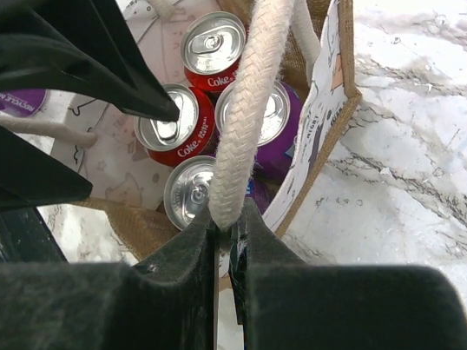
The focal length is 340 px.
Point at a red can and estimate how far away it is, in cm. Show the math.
Location: (213, 41)
Edge pixels: (199, 88), (222, 12)
Size in the image = √((222 − 199)² + (88 − 12)²) = 79 px
True size ≈ 6.1 cm
Distance from the camera = focal length × true size ÷ size in the image = 340 × 6.1 ÷ 79 = 26.3 cm
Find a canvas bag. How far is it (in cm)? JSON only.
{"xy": [127, 180], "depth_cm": 29.6}
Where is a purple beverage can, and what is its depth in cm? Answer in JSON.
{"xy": [187, 188], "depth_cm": 23.6}
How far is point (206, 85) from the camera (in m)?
0.262
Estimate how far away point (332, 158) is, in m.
0.328
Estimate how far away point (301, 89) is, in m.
0.321
